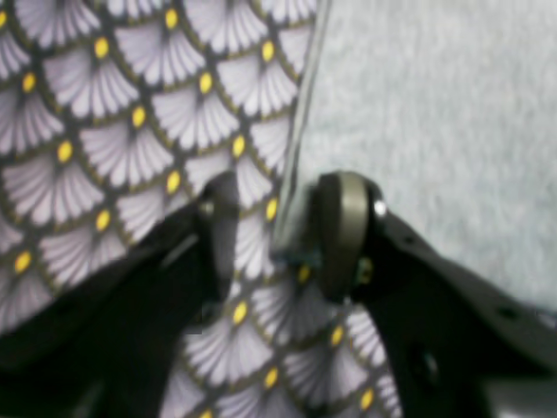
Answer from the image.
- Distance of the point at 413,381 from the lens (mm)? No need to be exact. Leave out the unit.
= 74
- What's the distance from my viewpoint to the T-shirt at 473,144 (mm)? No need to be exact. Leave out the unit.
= 128
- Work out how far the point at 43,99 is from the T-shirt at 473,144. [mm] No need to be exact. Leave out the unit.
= 163
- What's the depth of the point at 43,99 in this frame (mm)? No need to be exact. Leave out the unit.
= 111
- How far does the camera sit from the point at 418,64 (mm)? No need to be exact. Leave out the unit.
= 127
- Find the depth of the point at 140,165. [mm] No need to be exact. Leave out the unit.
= 112
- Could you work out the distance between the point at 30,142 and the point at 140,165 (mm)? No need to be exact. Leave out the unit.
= 38
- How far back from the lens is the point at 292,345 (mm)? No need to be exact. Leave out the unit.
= 112
